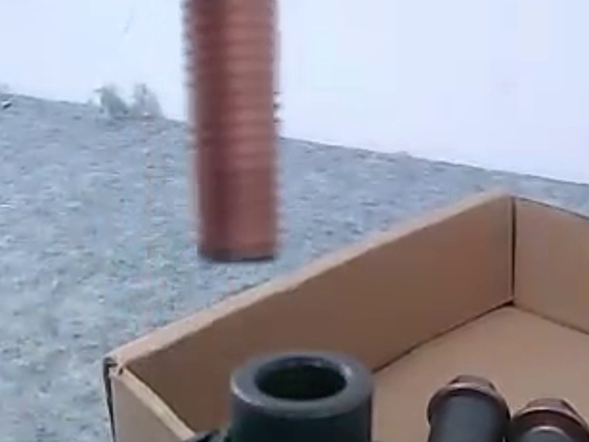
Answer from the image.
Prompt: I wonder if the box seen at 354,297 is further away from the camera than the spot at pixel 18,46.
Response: No.

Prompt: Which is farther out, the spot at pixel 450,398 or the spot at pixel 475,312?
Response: The spot at pixel 475,312.

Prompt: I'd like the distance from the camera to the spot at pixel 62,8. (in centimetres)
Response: 54 centimeters.

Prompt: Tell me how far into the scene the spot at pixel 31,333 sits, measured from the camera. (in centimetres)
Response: 28 centimeters.

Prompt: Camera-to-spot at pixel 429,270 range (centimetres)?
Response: 26 centimeters.

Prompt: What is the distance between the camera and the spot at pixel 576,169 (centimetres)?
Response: 41 centimeters.

